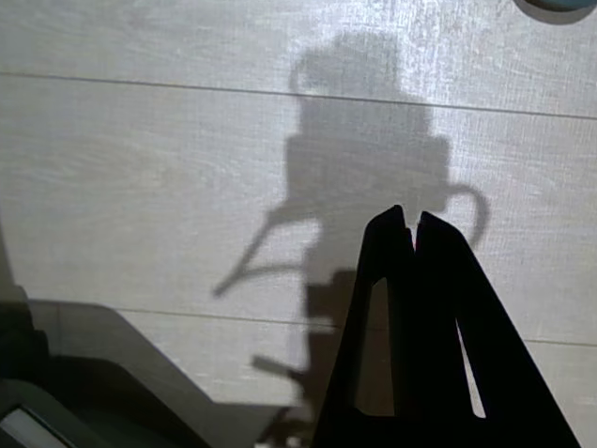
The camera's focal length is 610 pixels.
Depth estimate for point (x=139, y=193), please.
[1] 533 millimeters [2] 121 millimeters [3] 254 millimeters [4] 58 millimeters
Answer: 1
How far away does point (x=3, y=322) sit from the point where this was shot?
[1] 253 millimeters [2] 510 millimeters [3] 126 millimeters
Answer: 2
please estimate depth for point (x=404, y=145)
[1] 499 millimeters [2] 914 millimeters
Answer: 1
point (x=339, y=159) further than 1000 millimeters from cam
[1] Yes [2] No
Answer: 2
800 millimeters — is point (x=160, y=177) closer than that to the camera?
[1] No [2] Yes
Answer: 2
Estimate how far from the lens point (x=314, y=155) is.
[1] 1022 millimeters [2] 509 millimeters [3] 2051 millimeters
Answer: 2
